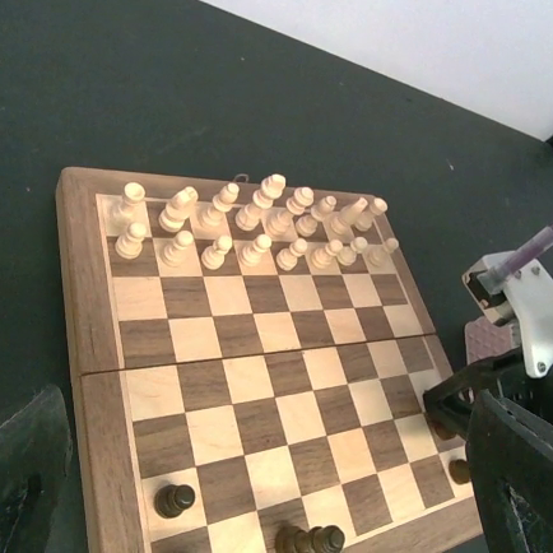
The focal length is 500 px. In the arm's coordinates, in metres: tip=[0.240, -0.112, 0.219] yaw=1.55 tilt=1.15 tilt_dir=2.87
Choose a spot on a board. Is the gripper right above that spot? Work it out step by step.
Board: at (263, 386)
Spot straight below the gripper: (65, 538)
Error right in the image ≈ 0.096 m
Error up in the image ≈ 0.088 m
Image right, in the arm's axes = (cos(yaw), sin(yaw)) = (cos(1.55), sin(1.55)) = (0.021, 1.000)
Image up, in the arm's axes = (-sin(yaw), cos(yaw)) = (-1.000, 0.021)
Move = error right × image right + error up × image up = 0.096 × (0.021, 1.000) + 0.088 × (-1.000, 0.021) = (-0.086, 0.098) m
Goal = tip + move = (0.240, -0.112) + (-0.086, 0.098) = (0.154, -0.014) m
Length of the move = √((-0.086)² + 0.098²) = 0.130 m
Lined up (within 0.02 m)? 0.130 ≥ 0.02, so no
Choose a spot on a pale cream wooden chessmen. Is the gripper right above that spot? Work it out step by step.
Pale cream wooden chessmen: at (212, 256)
Spot straight below the gripper: (65, 538)
Error right in the image ≈ 0.051 m
Error up in the image ≈ 0.167 m
Image right, in the arm's axes = (cos(yaw), sin(yaw)) = (cos(1.55), sin(1.55)) = (0.021, 1.000)
Image up, in the arm's axes = (-sin(yaw), cos(yaw)) = (-1.000, 0.021)
Move = error right × image right + error up × image up = 0.051 × (0.021, 1.000) + 0.167 × (-1.000, 0.021) = (-0.166, 0.055) m
Goal = tip + move = (0.240, -0.112) + (-0.166, 0.055) = (0.074, -0.057) m
Length of the move = √((-0.166)² + 0.055²) = 0.175 m
Lined up (within 0.02 m)? 0.175 ≥ 0.02, so no
